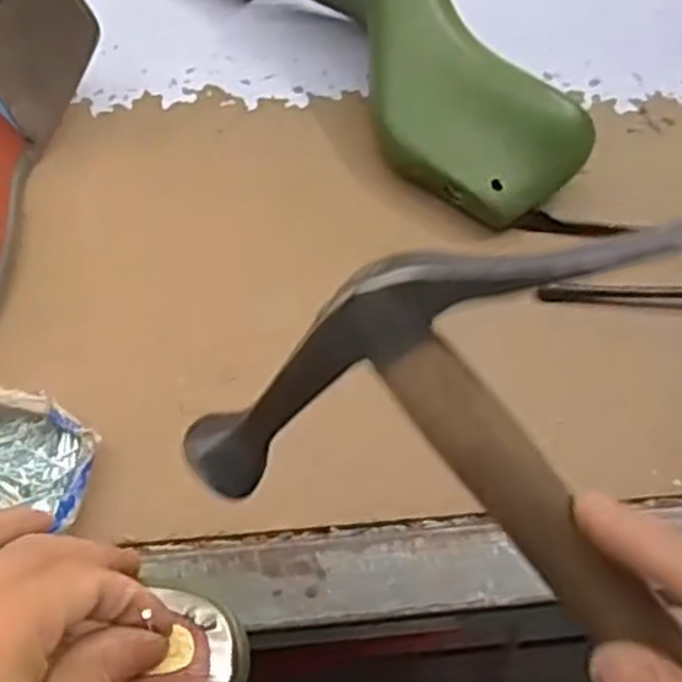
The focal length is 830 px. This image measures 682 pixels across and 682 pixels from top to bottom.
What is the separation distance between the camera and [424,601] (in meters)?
0.384

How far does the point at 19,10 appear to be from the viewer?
42.9 cm

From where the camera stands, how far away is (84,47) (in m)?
0.466

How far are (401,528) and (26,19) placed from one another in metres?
0.334

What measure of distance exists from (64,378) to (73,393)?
10 mm

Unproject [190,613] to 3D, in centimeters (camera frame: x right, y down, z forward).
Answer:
(-5.6, 9.8, 29.6)

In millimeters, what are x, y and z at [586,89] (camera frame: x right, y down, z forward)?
(154, -166, 585)

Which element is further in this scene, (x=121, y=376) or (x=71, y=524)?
(x=121, y=376)

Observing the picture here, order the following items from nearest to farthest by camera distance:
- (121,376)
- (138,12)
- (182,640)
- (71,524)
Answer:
(182,640) < (71,524) < (121,376) < (138,12)

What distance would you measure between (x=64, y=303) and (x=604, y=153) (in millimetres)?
347

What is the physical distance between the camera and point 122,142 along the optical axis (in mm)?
496

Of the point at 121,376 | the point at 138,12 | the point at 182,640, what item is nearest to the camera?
the point at 182,640

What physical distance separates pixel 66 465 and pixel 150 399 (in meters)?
0.059

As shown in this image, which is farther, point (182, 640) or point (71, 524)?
point (71, 524)

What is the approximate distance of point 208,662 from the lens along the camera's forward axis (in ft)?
0.952

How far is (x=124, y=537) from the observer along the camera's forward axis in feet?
1.227

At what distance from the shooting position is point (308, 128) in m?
0.527

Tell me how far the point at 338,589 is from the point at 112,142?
0.295 meters

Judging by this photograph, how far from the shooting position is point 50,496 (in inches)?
14.41

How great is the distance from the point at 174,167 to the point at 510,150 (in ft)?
0.634

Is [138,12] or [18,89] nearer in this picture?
[18,89]

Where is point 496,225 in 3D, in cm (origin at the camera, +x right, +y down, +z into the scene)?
(8.3, -6.6, 49.6)

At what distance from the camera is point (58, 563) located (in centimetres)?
25.6
